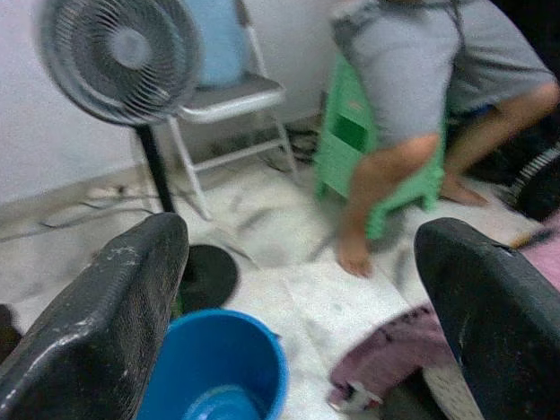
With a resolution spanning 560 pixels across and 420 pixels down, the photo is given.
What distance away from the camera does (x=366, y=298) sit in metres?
1.01

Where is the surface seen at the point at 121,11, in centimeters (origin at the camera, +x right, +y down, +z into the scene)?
(-25.7, -32.2, 59.2)

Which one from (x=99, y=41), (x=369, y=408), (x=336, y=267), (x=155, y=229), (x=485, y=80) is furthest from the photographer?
(x=336, y=267)

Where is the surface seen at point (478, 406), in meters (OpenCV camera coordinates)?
(0.040, 0.040, 0.074)

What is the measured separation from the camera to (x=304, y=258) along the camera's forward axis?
1.13 m

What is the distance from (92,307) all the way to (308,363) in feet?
2.94

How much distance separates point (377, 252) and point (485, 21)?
2.207 feet

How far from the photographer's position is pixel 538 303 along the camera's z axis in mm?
61

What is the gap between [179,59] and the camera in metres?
0.65

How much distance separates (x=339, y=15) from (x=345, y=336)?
2.647 ft

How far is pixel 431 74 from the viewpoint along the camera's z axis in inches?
32.47

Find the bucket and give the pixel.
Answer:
(216, 372)

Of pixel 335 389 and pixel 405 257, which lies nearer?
pixel 335 389

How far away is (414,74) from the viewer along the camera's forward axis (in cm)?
81.8

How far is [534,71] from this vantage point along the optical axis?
2.977 ft

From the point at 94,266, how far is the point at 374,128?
872 millimetres

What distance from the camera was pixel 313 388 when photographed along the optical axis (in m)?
0.83

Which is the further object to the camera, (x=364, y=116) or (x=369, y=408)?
(x=364, y=116)
